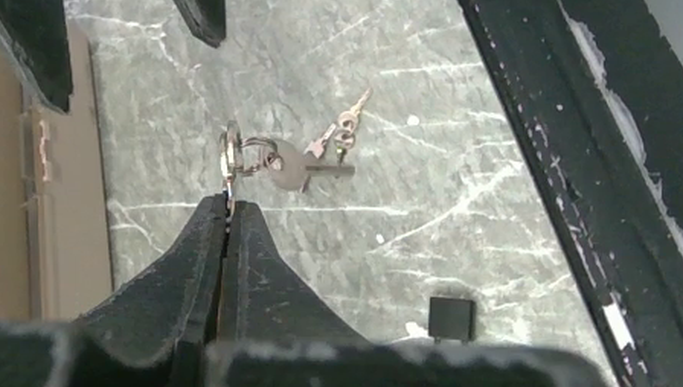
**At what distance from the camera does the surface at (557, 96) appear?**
53 centimeters

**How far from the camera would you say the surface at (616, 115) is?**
51 centimeters

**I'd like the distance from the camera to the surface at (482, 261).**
54 centimeters

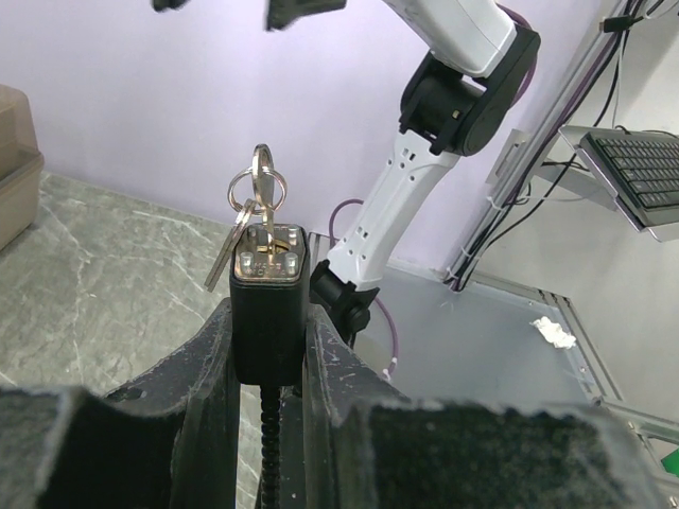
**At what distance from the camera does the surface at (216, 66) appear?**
73 centimeters

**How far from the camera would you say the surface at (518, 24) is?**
43 centimeters

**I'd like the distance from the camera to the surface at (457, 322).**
84 centimeters

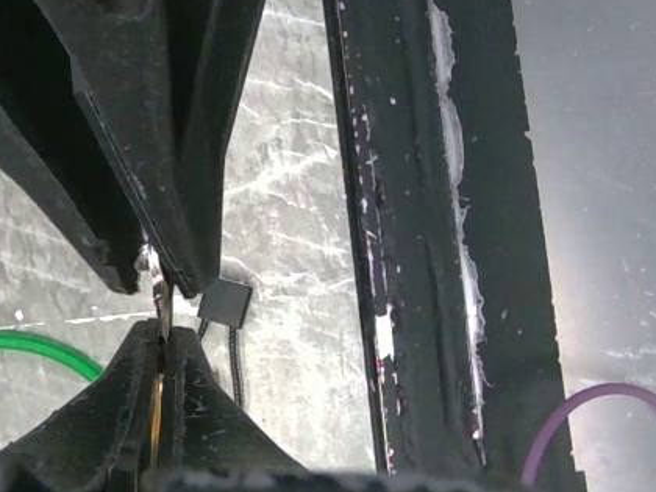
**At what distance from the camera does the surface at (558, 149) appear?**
49 centimeters

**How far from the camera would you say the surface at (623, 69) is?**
50 centimeters

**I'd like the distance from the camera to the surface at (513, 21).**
50 centimeters

